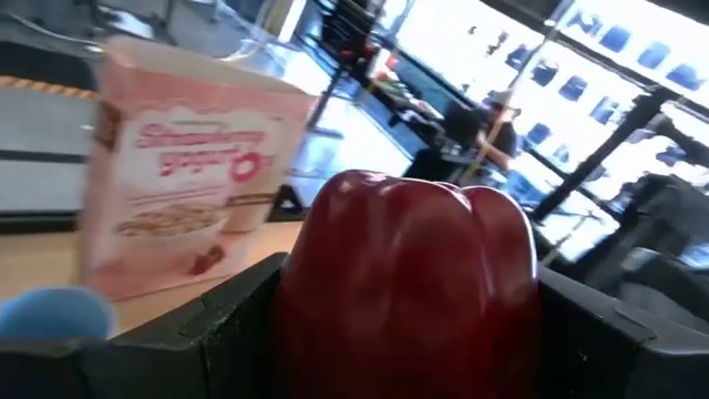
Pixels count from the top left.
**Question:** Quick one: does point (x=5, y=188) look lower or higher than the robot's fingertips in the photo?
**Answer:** Higher

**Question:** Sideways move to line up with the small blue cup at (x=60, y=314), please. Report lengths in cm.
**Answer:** Left: 25.6 centimeters

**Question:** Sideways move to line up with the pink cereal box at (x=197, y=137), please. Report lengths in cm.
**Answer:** Left: 16.1 centimeters

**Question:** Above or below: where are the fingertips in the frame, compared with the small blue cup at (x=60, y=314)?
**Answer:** Above

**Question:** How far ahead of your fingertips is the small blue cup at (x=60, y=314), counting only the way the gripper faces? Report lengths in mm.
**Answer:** 146 millimeters

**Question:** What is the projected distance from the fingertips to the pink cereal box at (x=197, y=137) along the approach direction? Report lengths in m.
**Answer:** 0.238 meters

